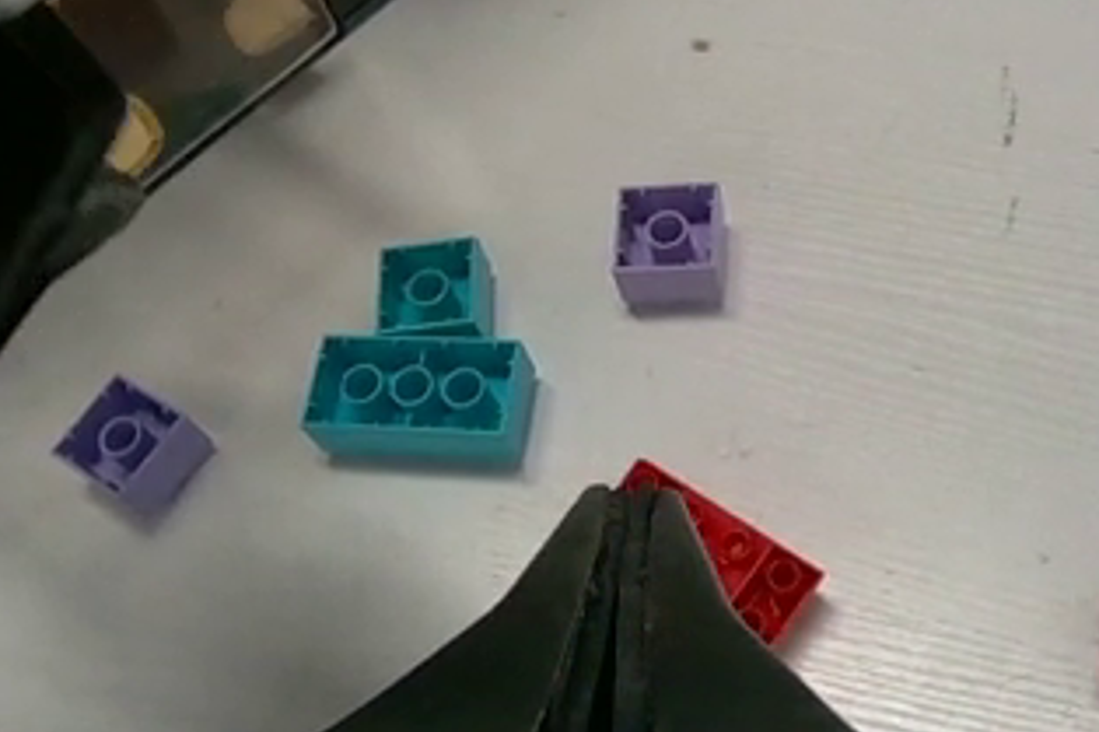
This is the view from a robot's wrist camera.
Prompt: After rotating the image a quarter turn to the left, would the teal plastic brick at <390, 401> sit below or above the lavender plastic brick at <670, 246>?
Response: below

Prompt: To bring the lavender plastic brick at <670, 246> horizontally closer to the teal plastic brick at <390, 401>, is moving it leftward in the image the wrong way?
Response: no

